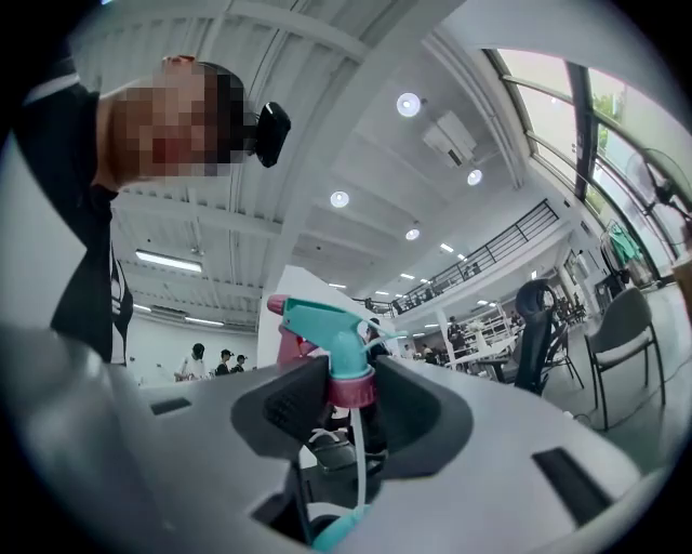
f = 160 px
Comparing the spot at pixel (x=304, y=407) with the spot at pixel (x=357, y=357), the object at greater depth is the spot at pixel (x=357, y=357).
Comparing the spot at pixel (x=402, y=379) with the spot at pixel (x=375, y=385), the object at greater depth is the spot at pixel (x=375, y=385).
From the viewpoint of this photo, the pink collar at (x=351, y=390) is 4 in away.
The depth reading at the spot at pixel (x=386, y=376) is 3 in.
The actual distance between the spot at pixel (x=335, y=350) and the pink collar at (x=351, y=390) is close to 1 in.
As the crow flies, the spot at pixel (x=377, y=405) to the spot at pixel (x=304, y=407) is 2 in.
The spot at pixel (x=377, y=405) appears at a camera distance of 4 in.
